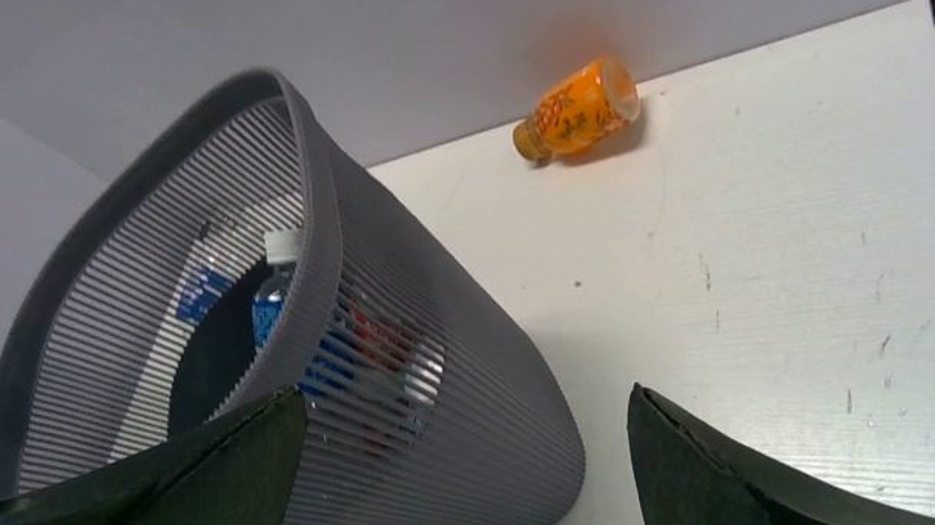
forward TCP travel left to the squat orange bottle located at 594,100 - 40 centimetres
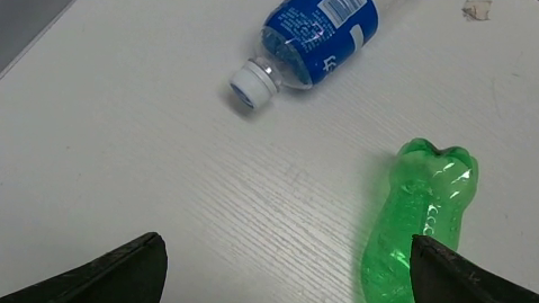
forward TCP travel left to the green bottle located at 434,181 - 11 centimetres
